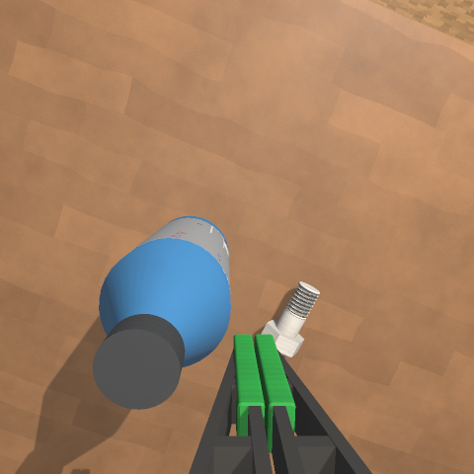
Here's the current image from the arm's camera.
Operator: I'm trying to aim at the bottle — tell me the sideways and up/down shift.
Robot: The horizontal and vertical correction to target the bottle is 3.3 centimeters to the left and 1.2 centimeters up.
Operator: Depth of the bottle from the viewer?
Robot: By my estimate, the bottle is 14.2 centimeters from the camera.
Operator: Tell the distance of the fingers tips to pixel 298,318.
Robot: Distance from the claw tips to pixel 298,318 is estimated at 17.3 centimeters.
Operator: What 3D move, in the hand's own frame, puts the fingertips on pixel 118,177?
Robot: The move that takes the tool tip to pixel 118,177, in its own frame, is 9.8 centimeters to the left, 6.4 centimeters up and 18.0 centimeters forward.
Operator: Need the left-right offset of the bolt wrt the fingertips.
Robot: In the left-right direction, the bolt is displaced from the claw by 4.6 centimeters to the right.
